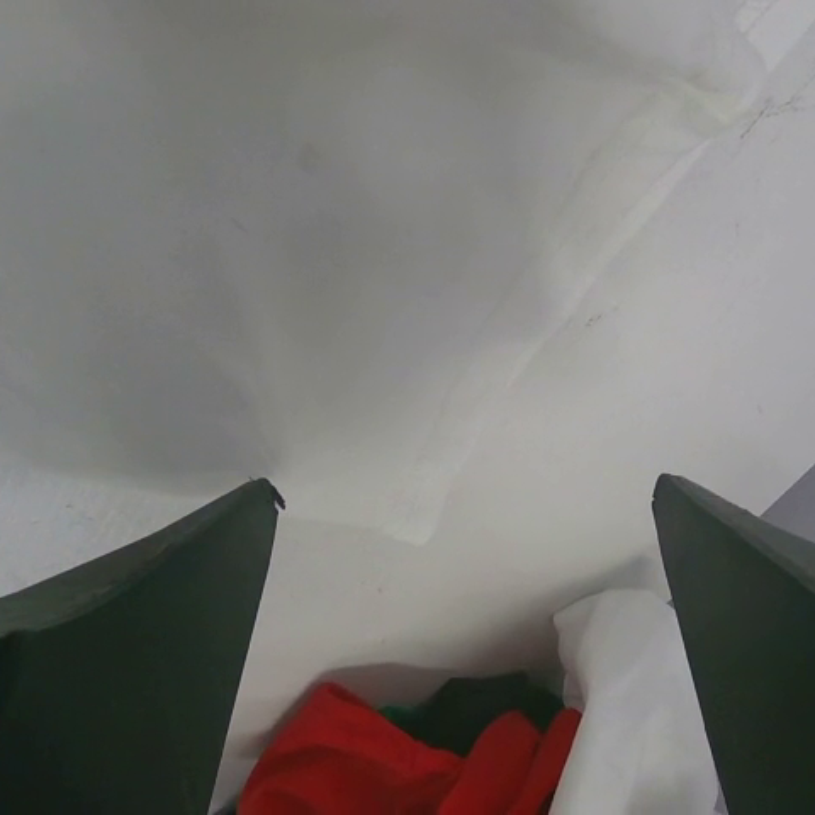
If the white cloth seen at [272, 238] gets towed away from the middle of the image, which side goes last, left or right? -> Right
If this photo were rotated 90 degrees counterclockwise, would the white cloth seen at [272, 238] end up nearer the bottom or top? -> Bottom
